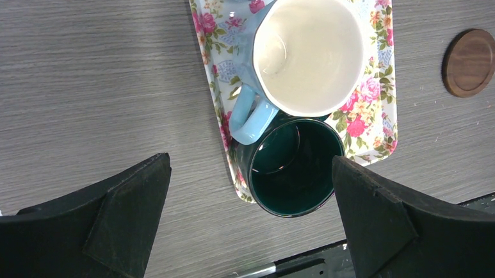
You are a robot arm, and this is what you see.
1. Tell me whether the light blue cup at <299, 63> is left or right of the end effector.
right
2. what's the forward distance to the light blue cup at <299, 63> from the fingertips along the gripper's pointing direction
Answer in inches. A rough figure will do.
5
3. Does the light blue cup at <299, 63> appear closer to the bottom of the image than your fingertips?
no
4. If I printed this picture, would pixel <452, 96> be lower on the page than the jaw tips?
no
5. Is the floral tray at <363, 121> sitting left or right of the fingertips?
right
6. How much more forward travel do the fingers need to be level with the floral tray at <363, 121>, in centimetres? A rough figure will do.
14
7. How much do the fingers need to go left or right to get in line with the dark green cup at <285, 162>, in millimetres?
right: 38
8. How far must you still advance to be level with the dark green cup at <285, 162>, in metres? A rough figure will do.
0.09
